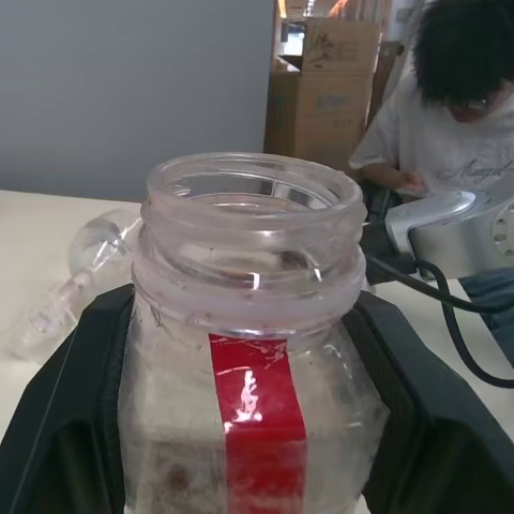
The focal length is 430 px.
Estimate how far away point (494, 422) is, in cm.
6.1
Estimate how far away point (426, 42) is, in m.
0.89
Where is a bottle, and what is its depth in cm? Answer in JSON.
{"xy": [271, 401], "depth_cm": 6.2}
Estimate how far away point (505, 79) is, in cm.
86.6
